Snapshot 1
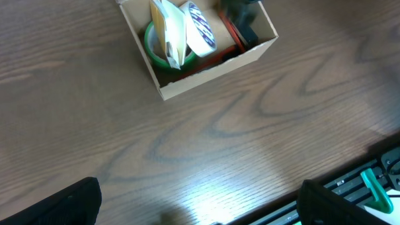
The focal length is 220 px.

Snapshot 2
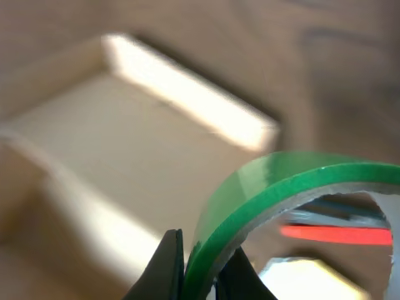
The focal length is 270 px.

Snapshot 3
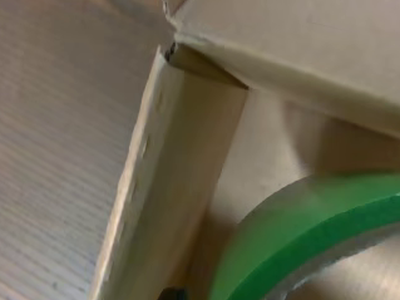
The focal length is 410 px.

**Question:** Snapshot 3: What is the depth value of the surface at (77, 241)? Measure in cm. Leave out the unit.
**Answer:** 21.2

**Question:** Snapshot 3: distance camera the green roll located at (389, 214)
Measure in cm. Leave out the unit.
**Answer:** 6.2

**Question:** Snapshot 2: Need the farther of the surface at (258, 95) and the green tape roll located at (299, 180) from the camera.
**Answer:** surface at (258, 95)

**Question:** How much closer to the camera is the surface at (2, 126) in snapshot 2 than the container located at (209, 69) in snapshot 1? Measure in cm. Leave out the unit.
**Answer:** 9.3

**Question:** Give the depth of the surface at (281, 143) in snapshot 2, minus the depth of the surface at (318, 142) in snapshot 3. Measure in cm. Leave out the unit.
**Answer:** 11.2

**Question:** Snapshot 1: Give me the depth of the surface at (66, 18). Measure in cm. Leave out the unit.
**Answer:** 39.3

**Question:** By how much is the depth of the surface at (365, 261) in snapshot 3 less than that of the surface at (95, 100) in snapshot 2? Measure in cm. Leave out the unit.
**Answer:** 8.6

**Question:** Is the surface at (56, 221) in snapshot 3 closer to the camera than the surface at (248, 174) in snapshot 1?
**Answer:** yes

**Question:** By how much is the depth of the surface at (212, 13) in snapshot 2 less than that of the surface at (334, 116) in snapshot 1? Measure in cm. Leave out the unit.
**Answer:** 10.7

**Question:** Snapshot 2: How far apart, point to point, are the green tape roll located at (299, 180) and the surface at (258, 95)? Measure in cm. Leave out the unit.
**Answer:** 24.3

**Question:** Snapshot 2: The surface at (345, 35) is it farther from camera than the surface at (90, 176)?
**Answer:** yes

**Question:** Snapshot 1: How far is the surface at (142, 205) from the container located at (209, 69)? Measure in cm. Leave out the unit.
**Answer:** 25.4

